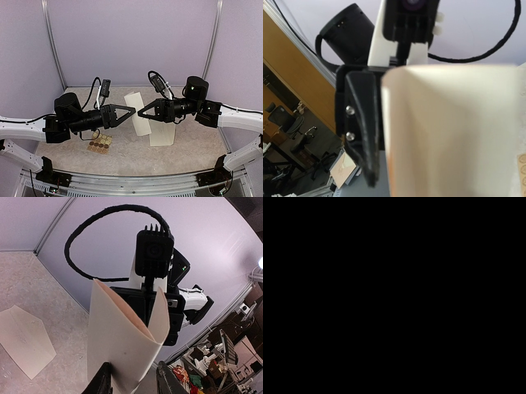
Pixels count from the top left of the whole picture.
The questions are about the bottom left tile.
Give me the depth of the letter near (123,336).
7.9cm
the camera and the surface at (204,285) less than 80cm apart?
yep
Which object lies further away from the lens, the surface at (179,203) or the surface at (197,319)?
the surface at (179,203)
Seen from the camera, which is farther off, the surface at (216,361) or the surface at (132,320)?
the surface at (216,361)
So how far away from us is the surface at (51,282) in this picture?
64.0cm
How far back from the lens is the surface at (202,229)?
59.0cm
For the log: distance between the letter near (123,336) and the surface at (179,203)?
72.7cm
